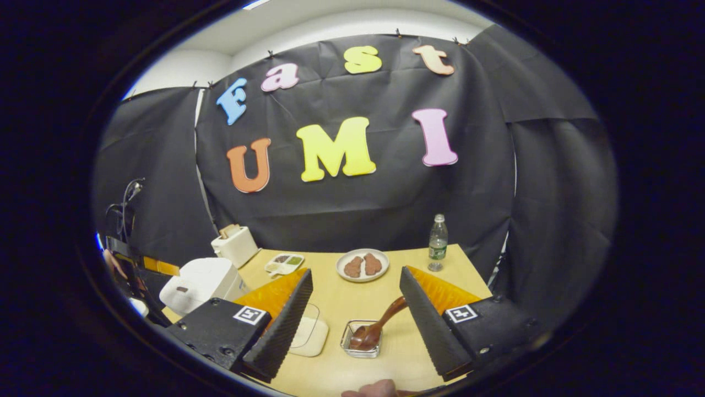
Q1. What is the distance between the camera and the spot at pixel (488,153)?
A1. 25.6 inches.

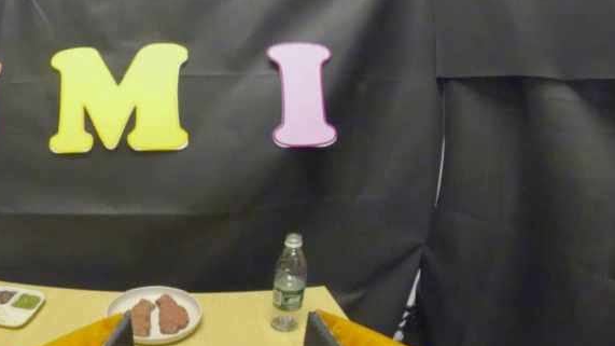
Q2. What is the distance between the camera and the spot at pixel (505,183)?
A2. 31.3 inches.

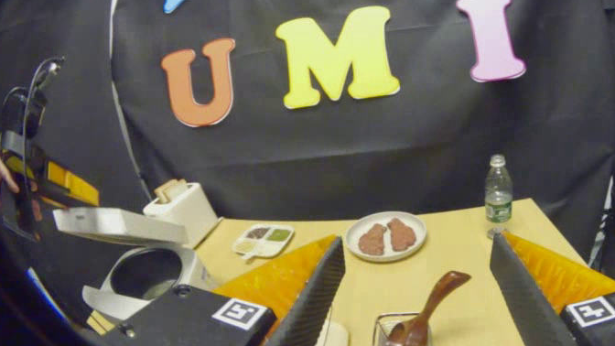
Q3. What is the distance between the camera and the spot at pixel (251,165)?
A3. 38.5 inches.

